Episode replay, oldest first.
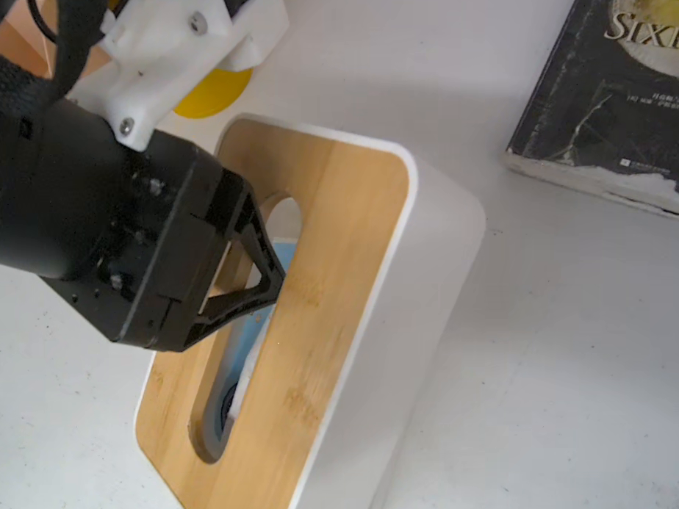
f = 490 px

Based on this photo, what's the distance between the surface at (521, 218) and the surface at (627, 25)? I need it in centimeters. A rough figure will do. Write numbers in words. fourteen centimetres
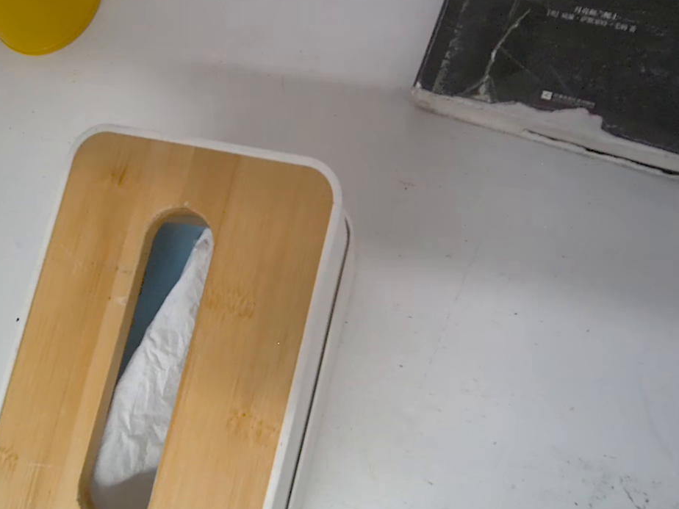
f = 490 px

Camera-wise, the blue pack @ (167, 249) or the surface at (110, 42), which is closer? the blue pack @ (167, 249)
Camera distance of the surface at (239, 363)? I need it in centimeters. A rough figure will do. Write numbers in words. eighteen centimetres
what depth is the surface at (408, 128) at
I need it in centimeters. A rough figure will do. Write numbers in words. thirty-one centimetres
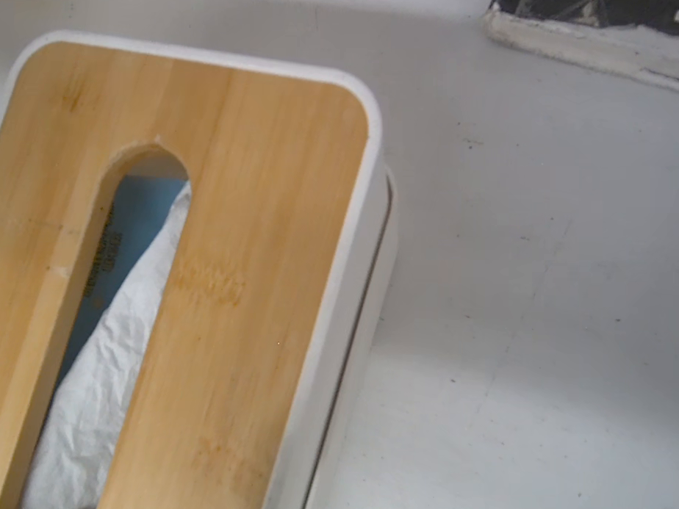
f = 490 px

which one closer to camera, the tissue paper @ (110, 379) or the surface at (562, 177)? the tissue paper @ (110, 379)
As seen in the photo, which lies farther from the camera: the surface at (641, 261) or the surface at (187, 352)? the surface at (641, 261)
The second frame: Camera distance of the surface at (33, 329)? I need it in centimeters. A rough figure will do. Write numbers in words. eighteen centimetres
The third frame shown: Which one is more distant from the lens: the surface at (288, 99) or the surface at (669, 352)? the surface at (669, 352)
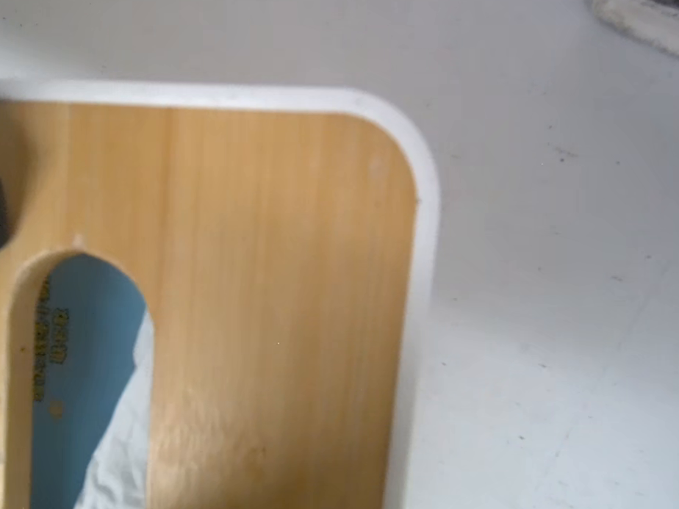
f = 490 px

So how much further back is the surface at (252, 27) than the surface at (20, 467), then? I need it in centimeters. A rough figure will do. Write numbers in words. eleven centimetres
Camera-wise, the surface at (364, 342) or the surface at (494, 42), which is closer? the surface at (364, 342)
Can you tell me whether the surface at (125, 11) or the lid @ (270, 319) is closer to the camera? the lid @ (270, 319)
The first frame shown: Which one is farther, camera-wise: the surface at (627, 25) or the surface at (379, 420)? the surface at (627, 25)
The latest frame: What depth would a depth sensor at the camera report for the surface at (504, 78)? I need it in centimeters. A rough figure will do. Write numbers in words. twenty centimetres
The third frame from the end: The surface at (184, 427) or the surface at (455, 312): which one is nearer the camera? the surface at (184, 427)
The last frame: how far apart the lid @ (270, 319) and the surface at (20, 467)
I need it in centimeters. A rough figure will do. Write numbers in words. six centimetres
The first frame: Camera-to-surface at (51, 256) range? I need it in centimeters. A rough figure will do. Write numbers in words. fifteen centimetres
